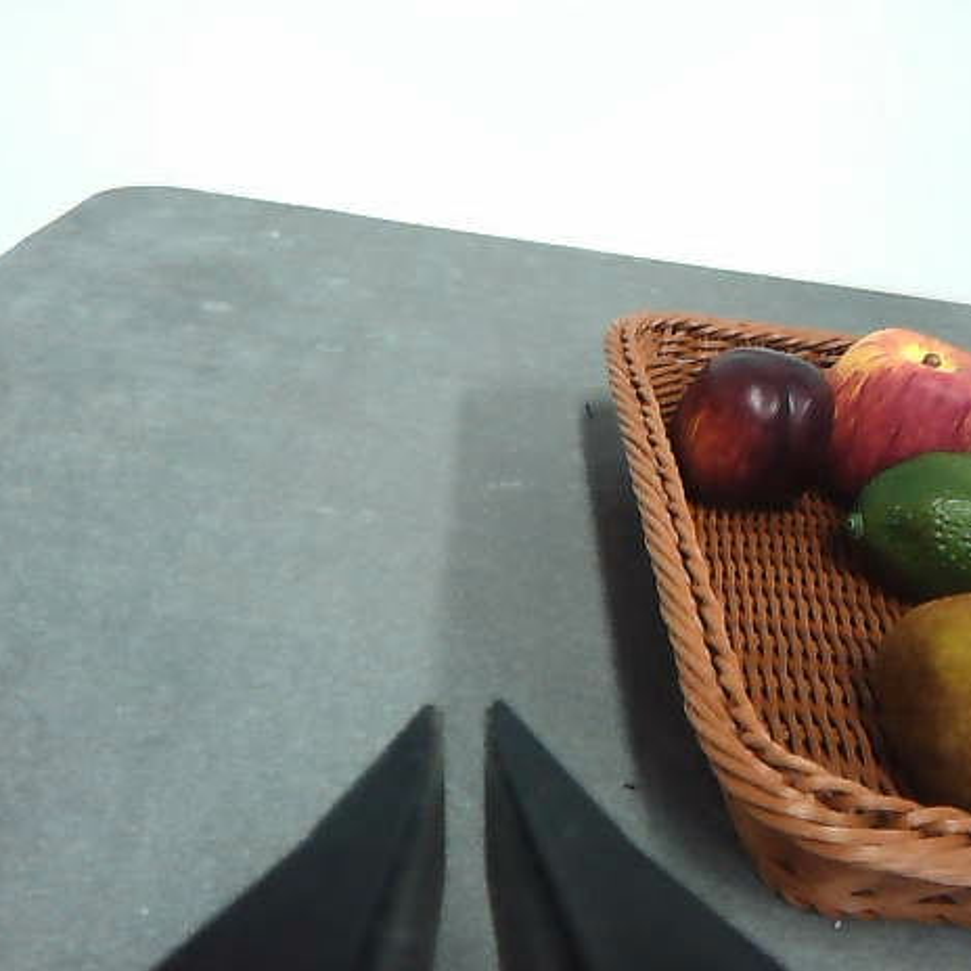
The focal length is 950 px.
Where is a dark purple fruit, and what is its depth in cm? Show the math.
Location: (752, 425)
Edge pixels: (746, 505), (758, 348)
Apparent size = sqrt((758 - 746)**2 + (505 - 348)**2) = 157 px
Physical size ~ 6.3 cm
Distance from the camera = focal length * physical size / apparent size = 950 * 6.3 / 157 = 38.1 cm
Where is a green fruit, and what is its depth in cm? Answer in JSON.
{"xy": [967, 522], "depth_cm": 32.9}
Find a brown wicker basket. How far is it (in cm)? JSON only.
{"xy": [766, 785], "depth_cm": 20.0}
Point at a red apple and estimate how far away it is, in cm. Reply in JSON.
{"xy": [911, 402], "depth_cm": 36.8}
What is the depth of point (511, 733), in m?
0.112
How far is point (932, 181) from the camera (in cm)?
68.1
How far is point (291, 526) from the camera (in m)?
0.360
